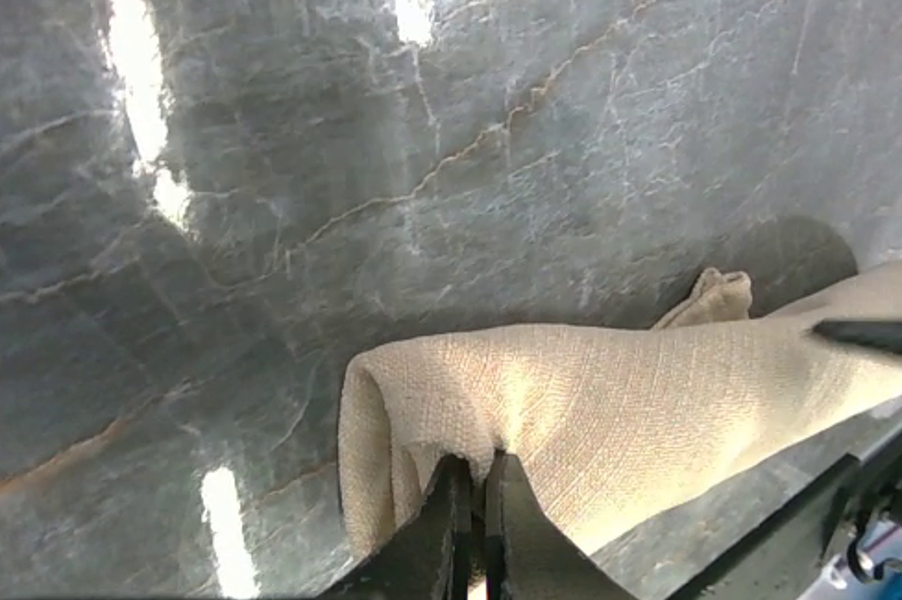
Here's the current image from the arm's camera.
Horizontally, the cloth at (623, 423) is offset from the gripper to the right.
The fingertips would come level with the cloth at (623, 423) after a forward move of 0.7 in.
